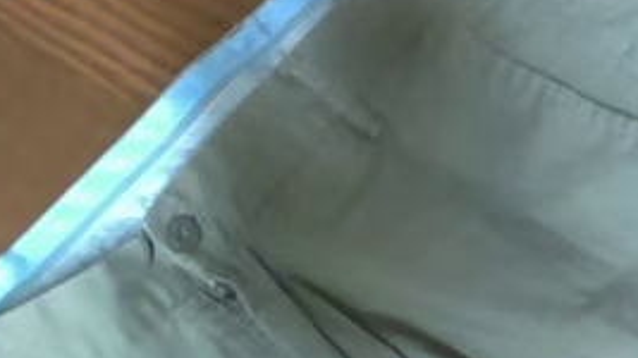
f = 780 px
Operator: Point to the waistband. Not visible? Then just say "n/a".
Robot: 113,213
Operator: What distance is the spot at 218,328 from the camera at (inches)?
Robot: The camera is 12.9 inches from the spot at 218,328.
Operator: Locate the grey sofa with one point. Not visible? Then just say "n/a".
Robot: n/a
